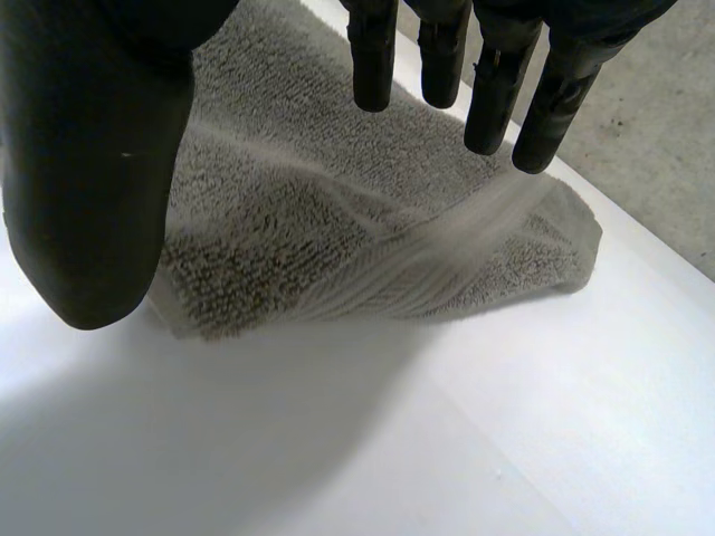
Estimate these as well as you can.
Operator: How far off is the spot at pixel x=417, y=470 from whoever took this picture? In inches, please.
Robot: around 5.6 in
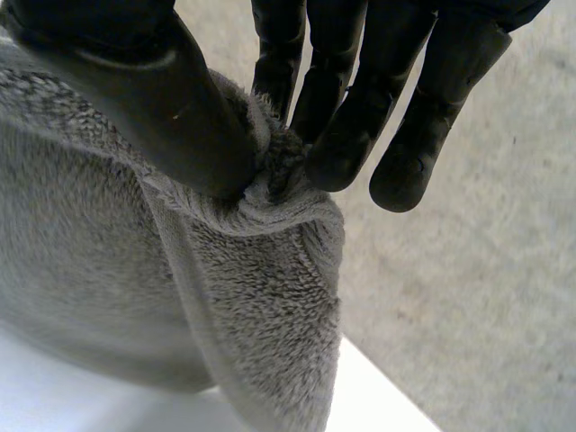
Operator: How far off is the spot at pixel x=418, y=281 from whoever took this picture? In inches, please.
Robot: around 24.4 in
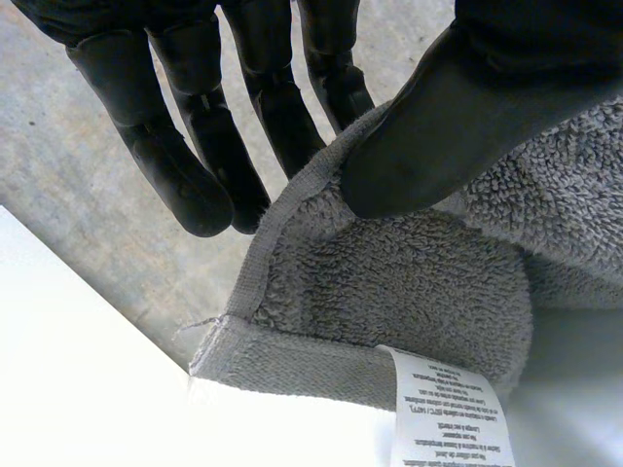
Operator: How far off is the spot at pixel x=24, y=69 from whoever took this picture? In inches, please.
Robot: around 22.4 in
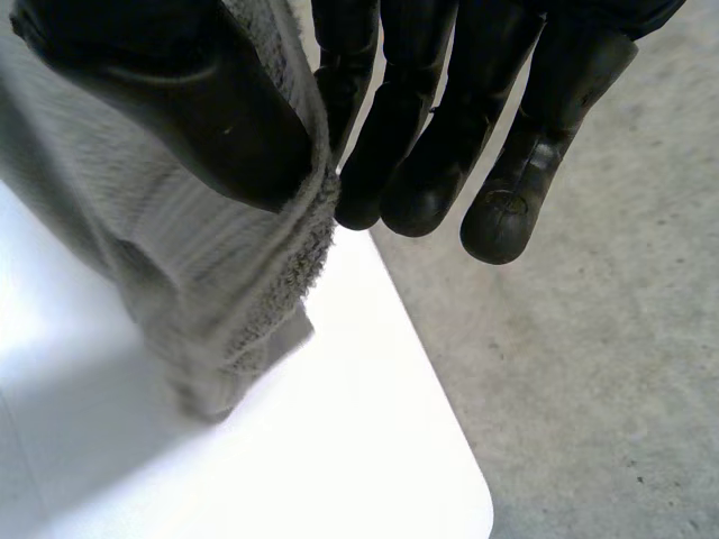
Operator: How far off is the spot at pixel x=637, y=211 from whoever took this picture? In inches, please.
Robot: around 21.7 in
